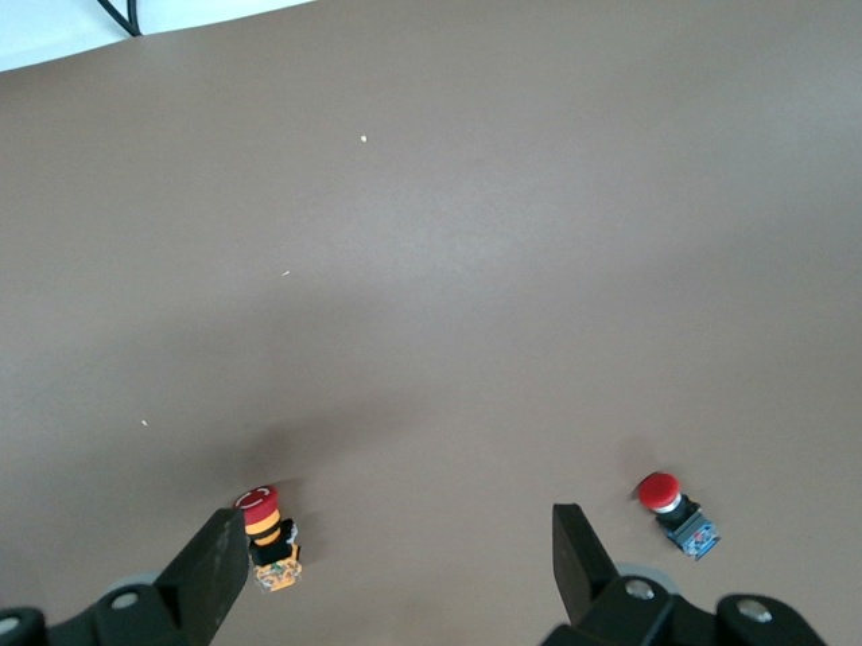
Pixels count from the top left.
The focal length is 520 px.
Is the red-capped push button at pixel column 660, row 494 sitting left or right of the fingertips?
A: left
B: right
B
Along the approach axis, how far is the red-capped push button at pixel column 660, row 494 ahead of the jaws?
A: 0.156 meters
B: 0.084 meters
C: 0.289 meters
C
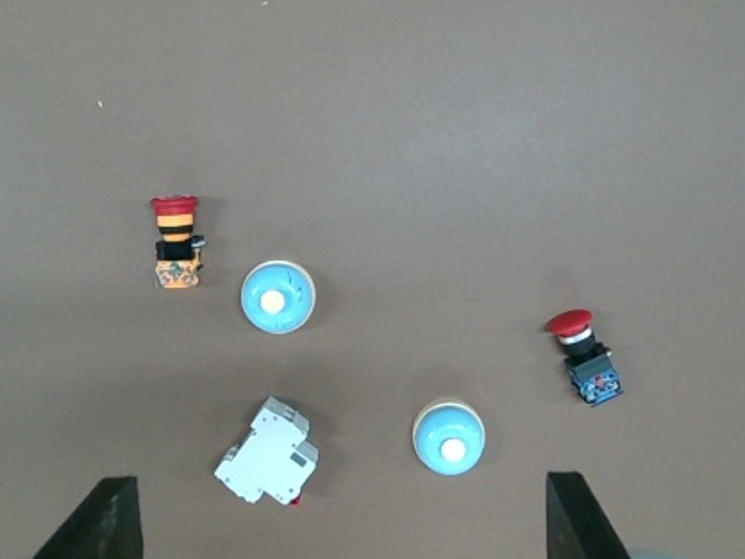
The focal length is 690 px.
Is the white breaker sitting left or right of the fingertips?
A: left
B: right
A
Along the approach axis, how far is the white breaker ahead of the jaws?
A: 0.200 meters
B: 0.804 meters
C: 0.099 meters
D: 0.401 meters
D
